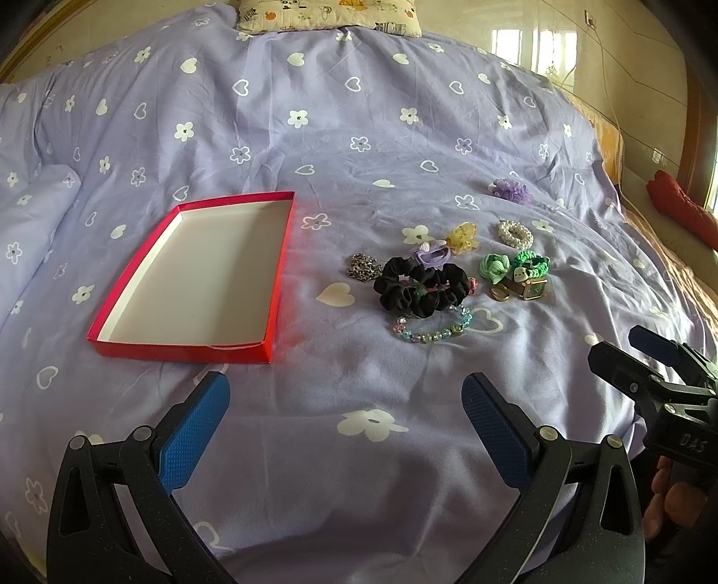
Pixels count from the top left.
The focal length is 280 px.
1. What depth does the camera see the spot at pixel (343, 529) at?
0.102 meters, roughly.
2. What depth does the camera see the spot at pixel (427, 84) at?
0.472 meters, roughly.
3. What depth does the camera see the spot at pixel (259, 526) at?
0.103 meters, roughly.
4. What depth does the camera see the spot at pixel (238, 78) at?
0.397 meters, roughly.
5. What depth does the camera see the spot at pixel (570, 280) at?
0.273 meters, roughly.
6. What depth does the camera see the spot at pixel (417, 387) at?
0.190 meters, roughly.
